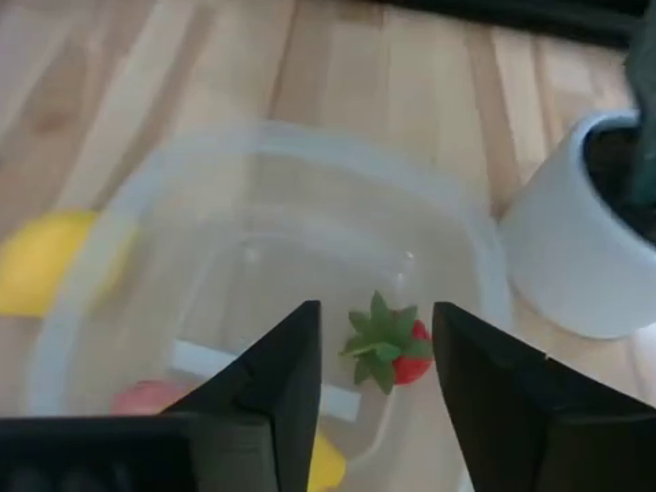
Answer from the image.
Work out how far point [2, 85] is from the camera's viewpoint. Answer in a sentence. That's 269 mm.
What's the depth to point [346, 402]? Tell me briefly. Roughly 196 mm from the viewpoint.
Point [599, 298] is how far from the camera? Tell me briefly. Roughly 202 mm from the viewpoint.
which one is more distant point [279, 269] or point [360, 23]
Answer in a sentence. Point [360, 23] is more distant.
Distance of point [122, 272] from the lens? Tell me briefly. Somewhere near 201 mm.
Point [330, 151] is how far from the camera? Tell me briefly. About 217 mm.
